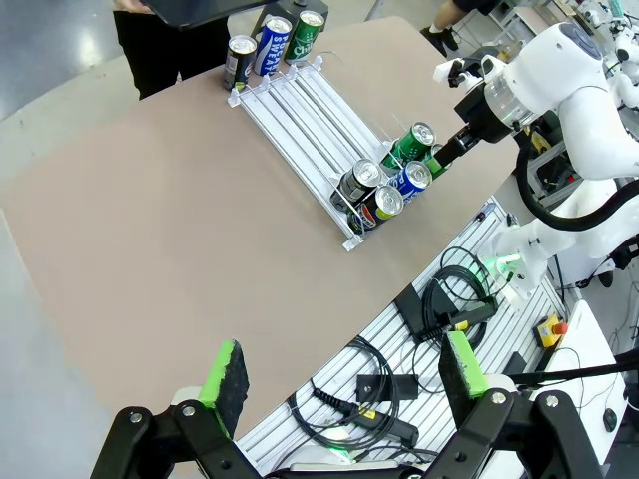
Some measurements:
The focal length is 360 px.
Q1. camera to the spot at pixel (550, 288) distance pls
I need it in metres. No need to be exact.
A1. Around 1.04 m.

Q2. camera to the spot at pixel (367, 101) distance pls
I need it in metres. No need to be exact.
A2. Around 0.79 m.

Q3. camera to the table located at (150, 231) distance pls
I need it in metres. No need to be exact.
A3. Around 0.55 m.

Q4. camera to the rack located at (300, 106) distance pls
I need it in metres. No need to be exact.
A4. Around 0.71 m.

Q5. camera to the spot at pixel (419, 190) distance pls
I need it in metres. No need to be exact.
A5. Around 0.58 m.

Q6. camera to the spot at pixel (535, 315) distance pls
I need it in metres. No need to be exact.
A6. Around 0.98 m.

